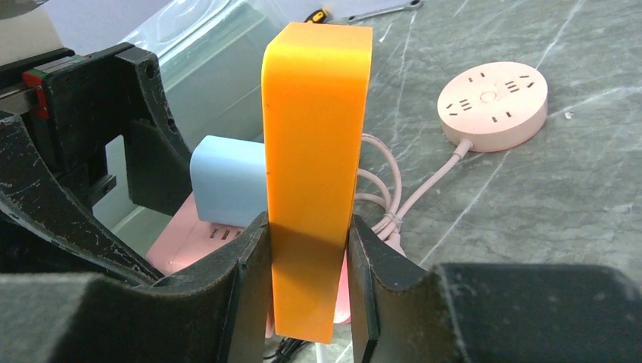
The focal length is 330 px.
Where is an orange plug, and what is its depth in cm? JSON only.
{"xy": [314, 151], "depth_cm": 10.7}
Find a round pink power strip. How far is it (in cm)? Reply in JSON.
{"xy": [493, 102], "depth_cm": 32.2}
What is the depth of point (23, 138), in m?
0.113
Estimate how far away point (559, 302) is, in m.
0.032
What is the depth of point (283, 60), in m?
0.092
